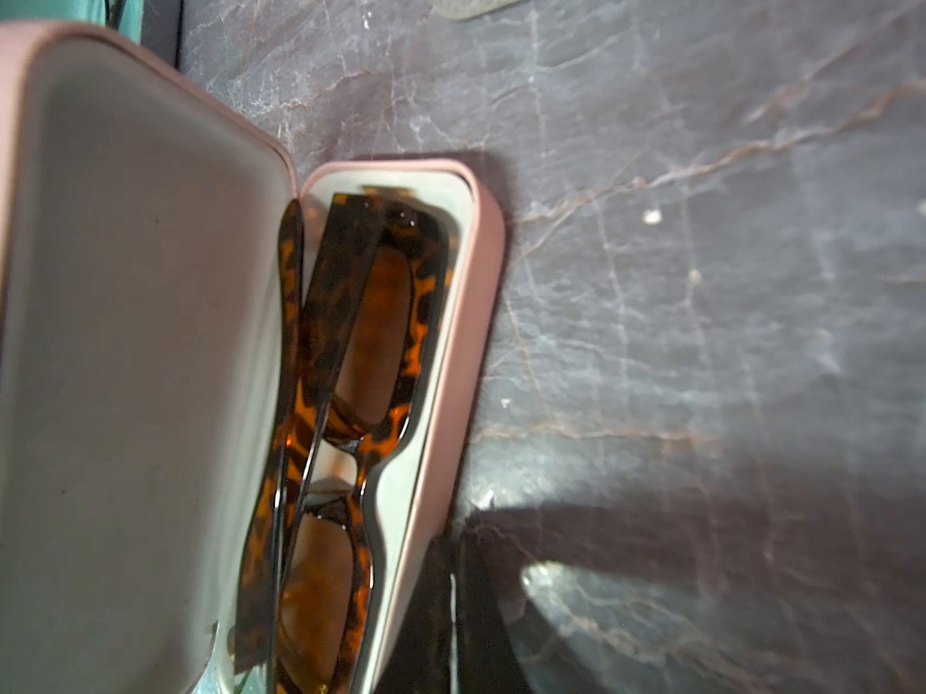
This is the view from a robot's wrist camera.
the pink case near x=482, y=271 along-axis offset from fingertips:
27 millimetres.
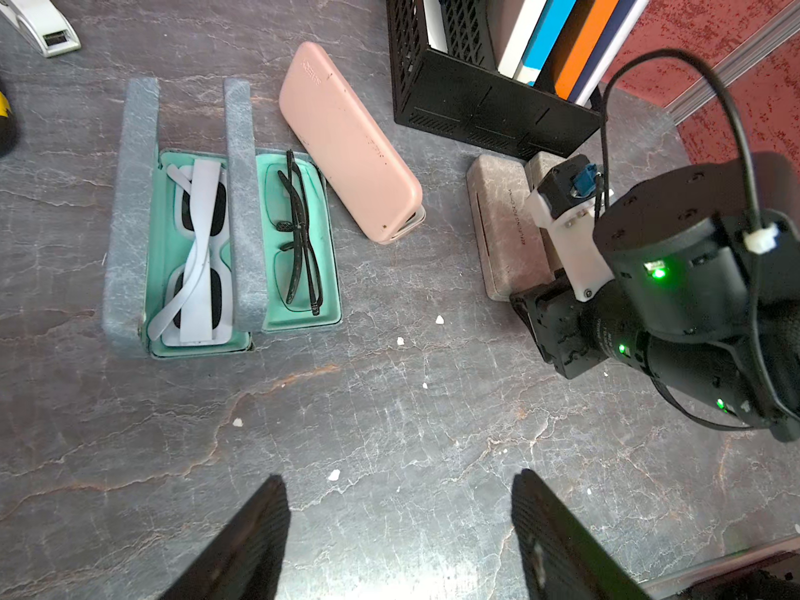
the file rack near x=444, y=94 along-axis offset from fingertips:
369 millimetres.
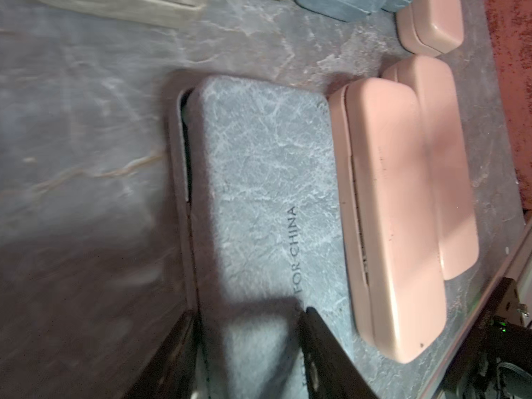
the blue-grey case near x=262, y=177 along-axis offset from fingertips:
21 millimetres.
